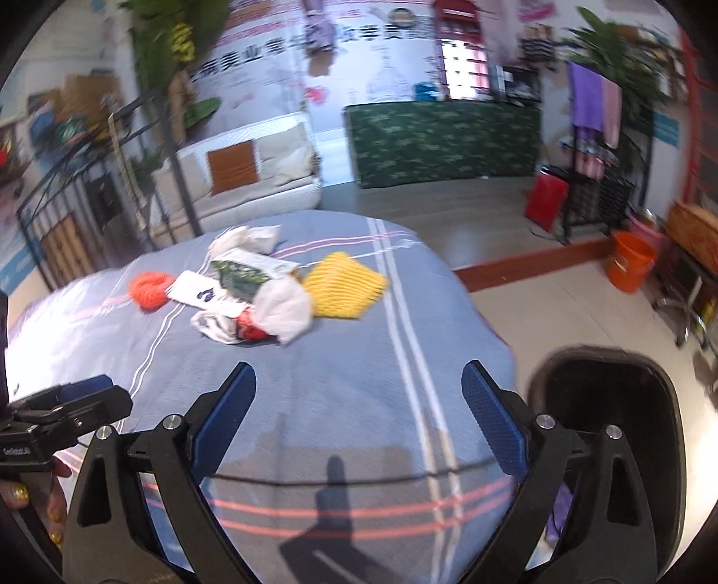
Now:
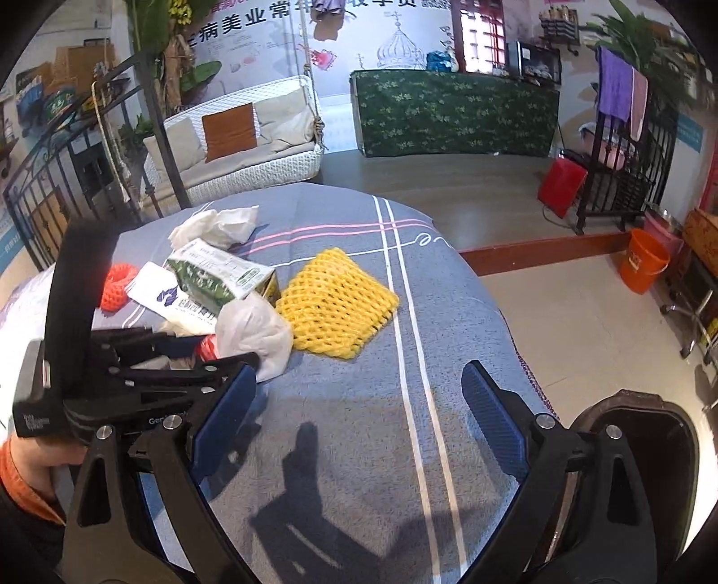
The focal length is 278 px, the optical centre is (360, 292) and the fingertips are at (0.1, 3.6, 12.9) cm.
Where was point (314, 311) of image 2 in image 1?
[327, 290]
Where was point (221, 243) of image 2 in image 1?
[253, 251]
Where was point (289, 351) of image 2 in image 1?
[311, 314]
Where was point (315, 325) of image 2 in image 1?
[329, 298]
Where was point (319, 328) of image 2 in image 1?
[332, 299]
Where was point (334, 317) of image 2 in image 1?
[342, 292]
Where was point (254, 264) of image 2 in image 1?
[283, 261]
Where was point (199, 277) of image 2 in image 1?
[242, 270]
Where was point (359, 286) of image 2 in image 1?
[359, 274]
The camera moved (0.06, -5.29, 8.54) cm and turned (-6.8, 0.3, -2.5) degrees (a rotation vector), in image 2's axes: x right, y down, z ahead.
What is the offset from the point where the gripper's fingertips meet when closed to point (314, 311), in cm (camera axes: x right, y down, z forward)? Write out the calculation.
In image 1: (327, 290)
Lens distortion: small
Corrected for the turn = (327, 290) rotated by (6.8, -0.3, 2.5) degrees = (326, 255)
Disparity in y = 255 - 311 = -56 px
Pixels from centre = 255 - 292 = -37 px
Depth = (focal length · move down - pixels from centre · move ahead) / disparity = (278 · (-5.29) - (-37) · 8.54) / (-56) = (-1470.62 - (-315.98)) / (-56) = -1154.64 / (-56) = 20.6 cm
Right of the camera = (x - centre x) · depth / focal length = (314 - 360) · 20.6 / 278 = -3.4 cm
Down from the camera = (y - centre y) · depth / focal length = (311 - 292) · 20.6 / 278 = 1.4 cm
From the fingertips = (right, down, depth) - fingertips = (-3.4, 1.4, 20.6) - (0.1, 3.6, 12.9) = (-3.5, -2.2, 7.7) cm
Would closing now pinch that exact spot? no
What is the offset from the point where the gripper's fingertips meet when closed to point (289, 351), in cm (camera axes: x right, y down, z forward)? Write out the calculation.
In image 1: (311, 314)
Lens distortion: small
Corrected for the turn = (311, 314) rotated by (6.8, -0.3, 2.5) degrees = (309, 279)
Disparity in y = 279 - 351 = -72 px
Pixels from centre = 279 - 292 = -13 px
Depth = (focal length · move down - pixels from centre · move ahead) / disparity = (278 · (-5.29) - (-13) · 8.54) / (-72) = (-1470.62 - (-111.02)) / (-72) = -1359.6 / (-72) = 18.9 cm
Right of the camera ≈ -5.0 cm
Down from the camera ≈ 4.2 cm
From the fingertips = (right, down, depth) - fingertips = (-5.0, 4.2, 18.9) - (0.1, 3.6, 12.9) = (-5.1, 0.6, 6.0) cm
Would closing now pinch that exact spot? no
